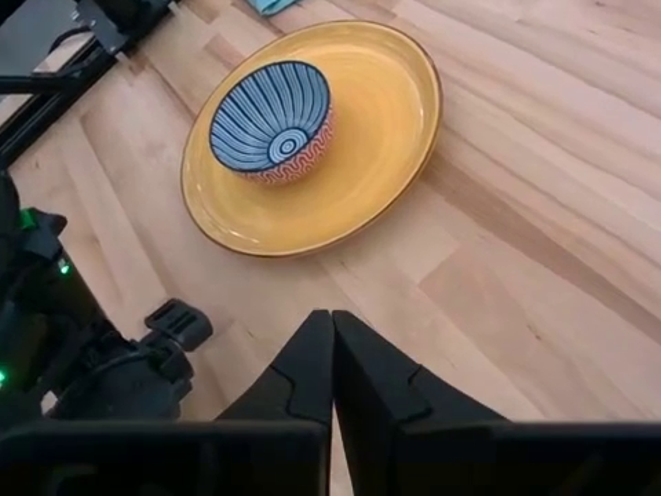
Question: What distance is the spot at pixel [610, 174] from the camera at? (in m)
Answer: 0.34

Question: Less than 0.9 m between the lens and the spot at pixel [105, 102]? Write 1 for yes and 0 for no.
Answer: 1

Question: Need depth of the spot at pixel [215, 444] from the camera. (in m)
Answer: 0.03

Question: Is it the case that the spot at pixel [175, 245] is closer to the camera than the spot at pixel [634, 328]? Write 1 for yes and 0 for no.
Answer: 0

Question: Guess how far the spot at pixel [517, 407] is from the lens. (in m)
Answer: 0.30

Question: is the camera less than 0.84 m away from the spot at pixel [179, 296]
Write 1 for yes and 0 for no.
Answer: 1

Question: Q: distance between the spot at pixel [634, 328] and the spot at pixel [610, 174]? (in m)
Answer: 0.11

